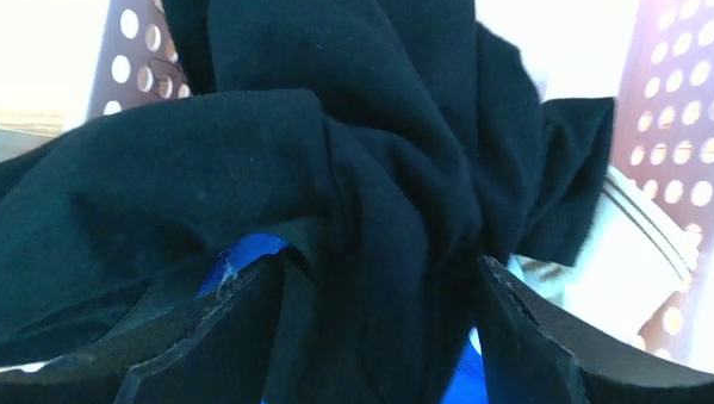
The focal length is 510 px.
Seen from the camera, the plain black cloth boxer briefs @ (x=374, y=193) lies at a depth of 4.4 in.
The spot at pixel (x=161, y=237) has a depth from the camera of 5.0 in.
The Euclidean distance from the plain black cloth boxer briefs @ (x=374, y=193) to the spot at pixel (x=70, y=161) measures 2.6 in.
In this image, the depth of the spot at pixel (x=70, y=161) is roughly 4.6 in.
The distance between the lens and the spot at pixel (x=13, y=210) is 4.6 in.
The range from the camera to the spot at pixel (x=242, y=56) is 5.7 in.
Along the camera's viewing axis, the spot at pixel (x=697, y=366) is 6.0 in out.
